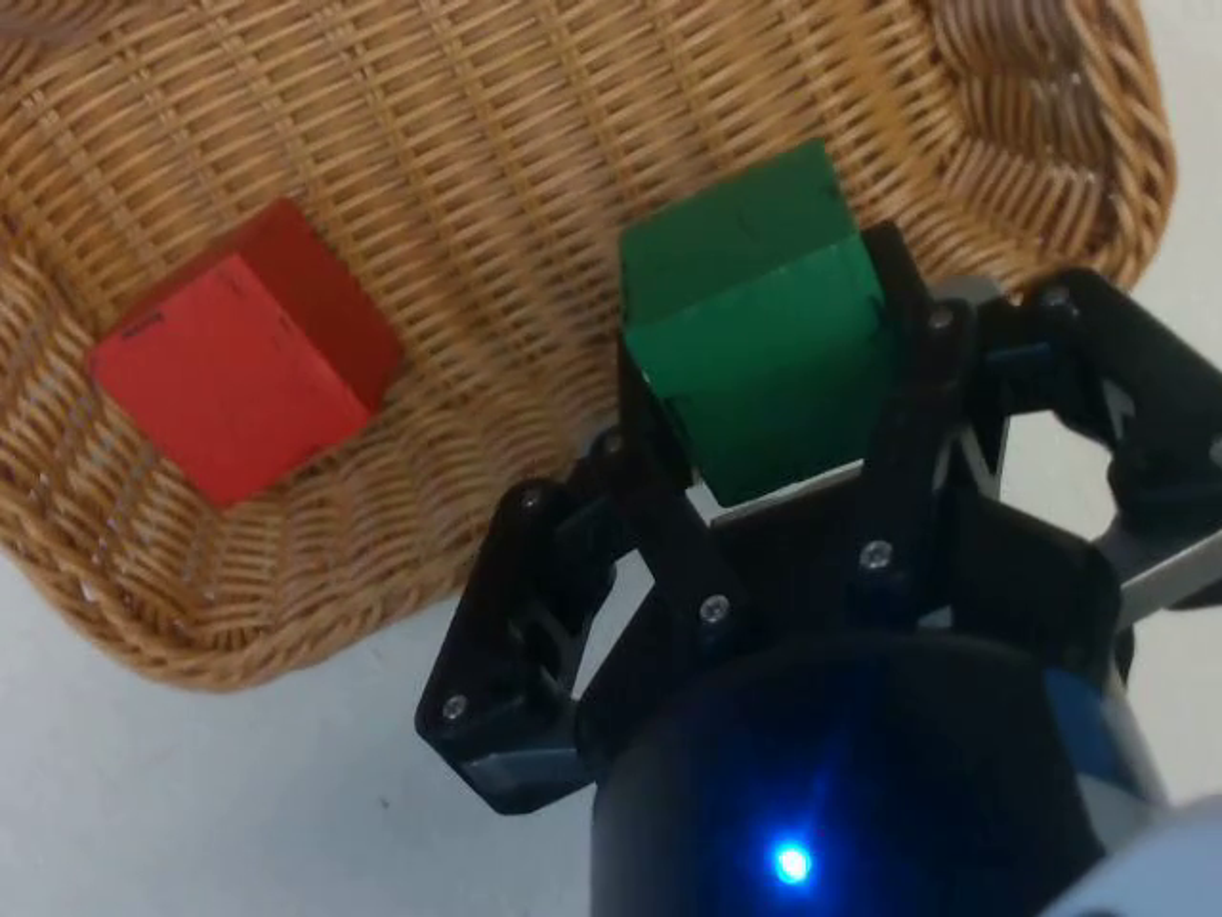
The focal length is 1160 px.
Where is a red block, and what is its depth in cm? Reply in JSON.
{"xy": [252, 362], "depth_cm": 27.3}
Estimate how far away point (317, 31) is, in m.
0.293
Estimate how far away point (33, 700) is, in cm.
40.5
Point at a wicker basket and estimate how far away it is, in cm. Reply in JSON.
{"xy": [472, 144], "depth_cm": 30.7}
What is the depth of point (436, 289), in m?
0.325
